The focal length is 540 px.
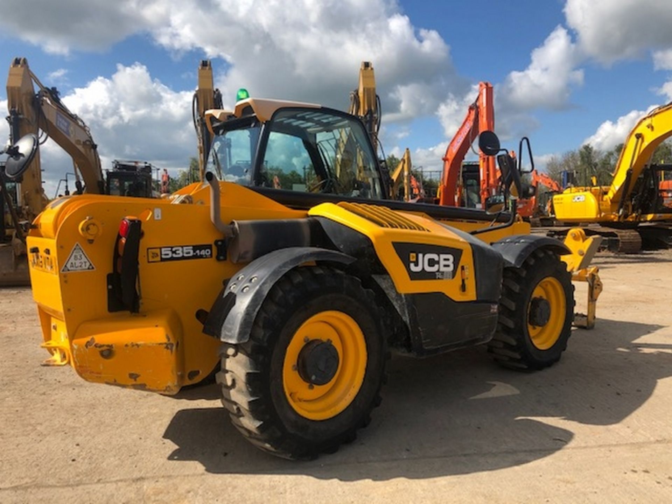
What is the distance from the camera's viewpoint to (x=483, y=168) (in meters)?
15.2

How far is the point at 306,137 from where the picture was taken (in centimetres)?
432

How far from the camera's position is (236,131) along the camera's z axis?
4320 millimetres

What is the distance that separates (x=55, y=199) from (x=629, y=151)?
49.5ft

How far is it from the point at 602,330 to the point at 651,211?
1147 centimetres

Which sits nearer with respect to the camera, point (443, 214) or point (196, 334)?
point (196, 334)

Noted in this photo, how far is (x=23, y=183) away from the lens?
11.3m

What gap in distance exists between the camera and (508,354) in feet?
14.7

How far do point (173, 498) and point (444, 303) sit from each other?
198 cm

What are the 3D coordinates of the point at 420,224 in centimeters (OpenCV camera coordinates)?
(59, -19, 374)

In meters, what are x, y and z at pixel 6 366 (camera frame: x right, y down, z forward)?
(-3.05, 1.06, 4.98)

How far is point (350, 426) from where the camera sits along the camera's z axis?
123 inches

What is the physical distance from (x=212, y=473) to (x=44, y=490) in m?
0.83

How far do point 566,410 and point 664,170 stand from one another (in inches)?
567

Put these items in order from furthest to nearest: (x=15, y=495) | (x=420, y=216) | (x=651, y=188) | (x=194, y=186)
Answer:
(x=651, y=188) → (x=420, y=216) → (x=194, y=186) → (x=15, y=495)

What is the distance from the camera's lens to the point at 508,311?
4.43m

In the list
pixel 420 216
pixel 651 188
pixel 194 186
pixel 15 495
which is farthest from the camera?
pixel 651 188

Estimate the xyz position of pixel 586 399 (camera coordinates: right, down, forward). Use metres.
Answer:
(1.81, 1.07, 3.91)

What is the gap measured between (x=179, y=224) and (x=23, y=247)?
356 inches

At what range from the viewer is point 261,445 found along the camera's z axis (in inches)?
113

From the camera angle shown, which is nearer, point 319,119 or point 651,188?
point 319,119

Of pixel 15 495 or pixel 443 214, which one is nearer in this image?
pixel 15 495

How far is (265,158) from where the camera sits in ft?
13.3
